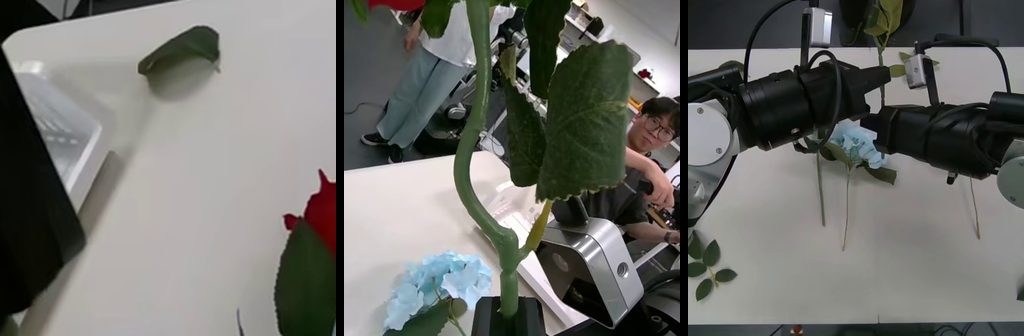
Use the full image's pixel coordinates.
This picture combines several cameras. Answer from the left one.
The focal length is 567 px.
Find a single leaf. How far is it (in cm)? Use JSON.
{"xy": [180, 51], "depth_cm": 56.1}
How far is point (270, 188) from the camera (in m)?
0.440
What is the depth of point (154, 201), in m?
0.527
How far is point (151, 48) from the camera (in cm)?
64.5
